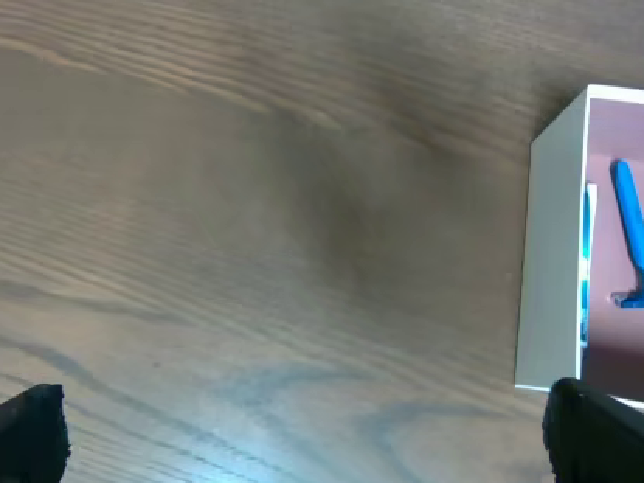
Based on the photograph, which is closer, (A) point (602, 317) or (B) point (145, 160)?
(A) point (602, 317)

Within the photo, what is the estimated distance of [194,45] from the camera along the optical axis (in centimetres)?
43.0

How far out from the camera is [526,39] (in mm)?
436

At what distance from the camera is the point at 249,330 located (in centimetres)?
37.5

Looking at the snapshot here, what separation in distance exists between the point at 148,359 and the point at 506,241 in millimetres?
285

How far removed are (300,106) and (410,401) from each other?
0.246m

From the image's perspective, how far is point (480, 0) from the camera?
44.4 centimetres

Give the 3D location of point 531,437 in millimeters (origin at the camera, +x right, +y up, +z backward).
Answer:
(146, -137, -362)

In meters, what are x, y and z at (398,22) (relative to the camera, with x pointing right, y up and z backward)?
(0.066, 0.191, -0.438)

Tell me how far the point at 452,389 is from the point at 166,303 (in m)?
0.219

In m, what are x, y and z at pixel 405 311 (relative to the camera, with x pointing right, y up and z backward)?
(0.062, -0.052, -0.381)

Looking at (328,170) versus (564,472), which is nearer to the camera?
(564,472)

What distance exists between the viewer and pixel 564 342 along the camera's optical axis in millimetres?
302

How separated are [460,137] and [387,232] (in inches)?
3.96

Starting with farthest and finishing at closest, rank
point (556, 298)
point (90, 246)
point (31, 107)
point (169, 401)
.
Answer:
1. point (31, 107)
2. point (90, 246)
3. point (169, 401)
4. point (556, 298)

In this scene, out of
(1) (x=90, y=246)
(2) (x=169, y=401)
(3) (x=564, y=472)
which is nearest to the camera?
(3) (x=564, y=472)

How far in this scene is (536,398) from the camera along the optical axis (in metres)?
0.369

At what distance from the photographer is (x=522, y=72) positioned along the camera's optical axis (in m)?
0.428

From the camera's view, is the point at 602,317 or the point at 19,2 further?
the point at 19,2

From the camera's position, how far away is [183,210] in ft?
1.298

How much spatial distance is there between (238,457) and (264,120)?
0.260 metres

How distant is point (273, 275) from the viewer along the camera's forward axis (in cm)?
38.5

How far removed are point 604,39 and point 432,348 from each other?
0.304 m
